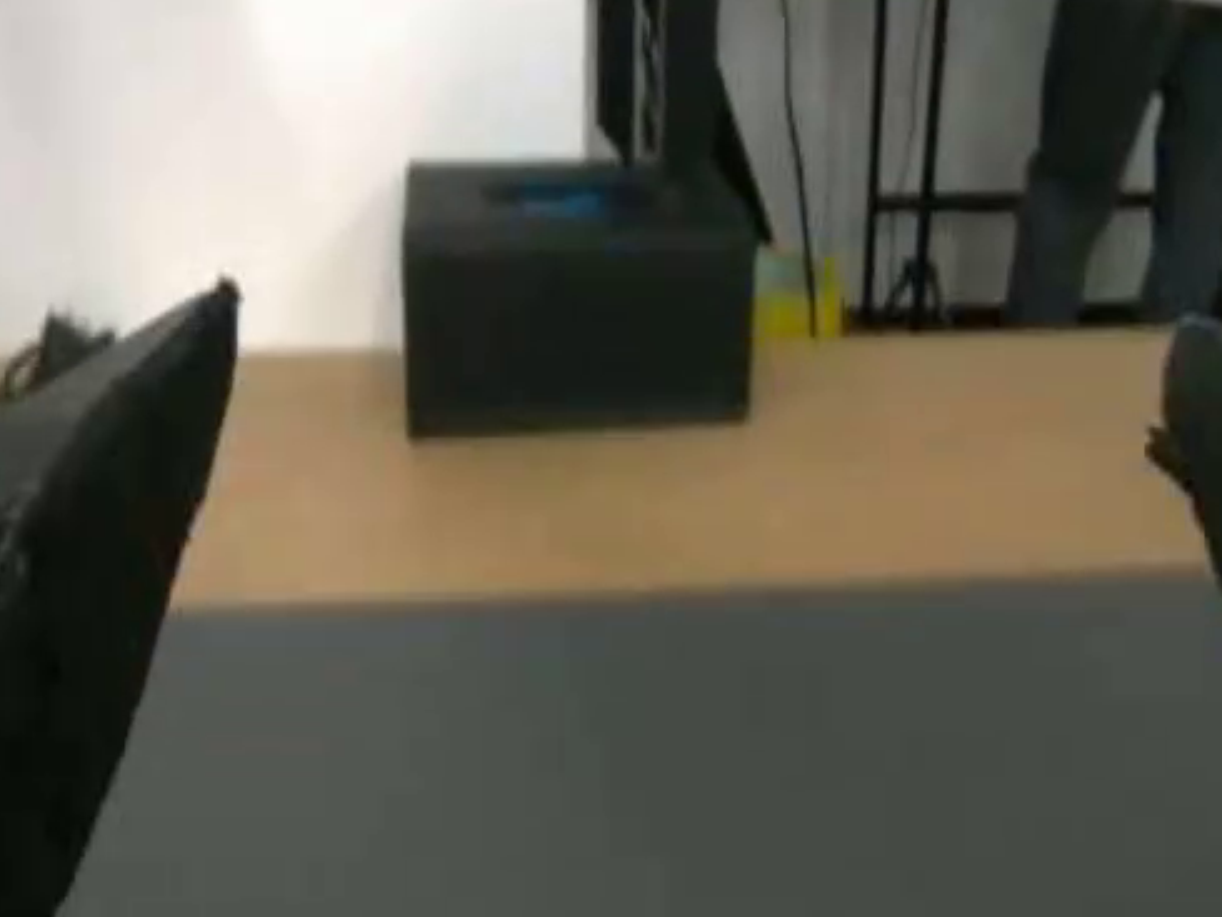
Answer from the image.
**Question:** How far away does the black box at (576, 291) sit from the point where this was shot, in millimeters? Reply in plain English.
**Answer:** The black box at (576, 291) sits 680 millimeters from the camera.

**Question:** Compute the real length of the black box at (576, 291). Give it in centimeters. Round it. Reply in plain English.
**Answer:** Based on the photo, the length of the black box at (576, 291) is estimated at 19 centimeters.

